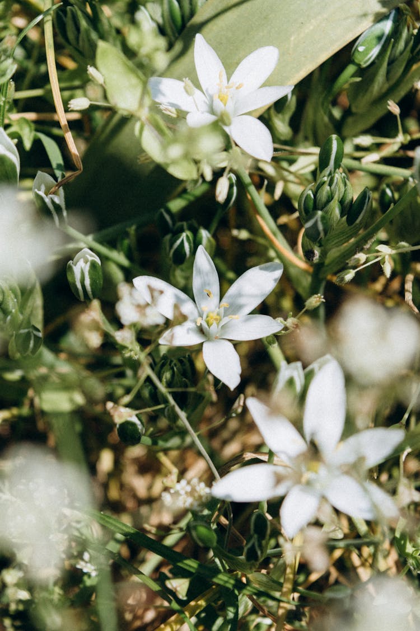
Please determine how far apart the green stem seen at x=369, y=232 and the cluster of green buds seen at x=331, y=203 are. I need it in mm.
Answer: They're about 13 mm apart.
Would you say the point at x=15, y=409 is behind the broad green leaf seen at x=120, y=78, depth-wise, from the camera's view?
Answer: Yes.
how far is it the star of bethlehem plant seen at x=316, y=460 to the broad green leaf seen at x=120, y=78
I need it in mm.
Answer: Roughly 90 mm in a straight line.
How much distance lies between the point at x=15, y=409 and the white flower petal seen at x=326, y=407, point to point, in mm?
Answer: Best guess: 107 mm.
Check whether the point at x=43, y=89 lies at a greater depth than the green stem seen at x=369, y=232.
Answer: Yes.
